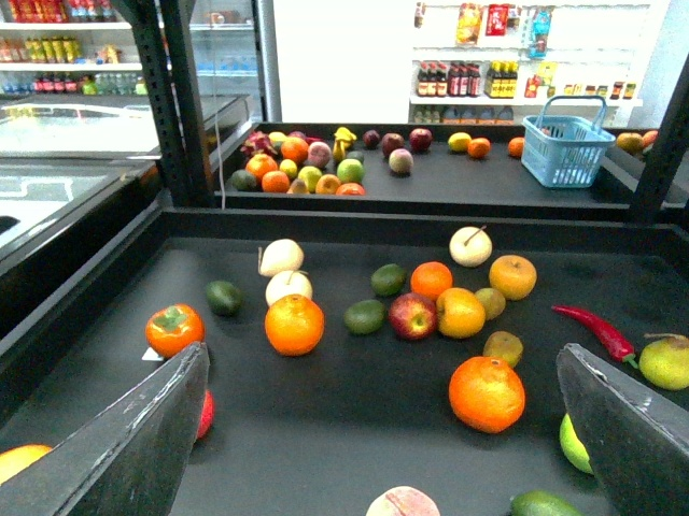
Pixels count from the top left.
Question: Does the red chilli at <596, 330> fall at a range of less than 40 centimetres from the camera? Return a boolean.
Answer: False

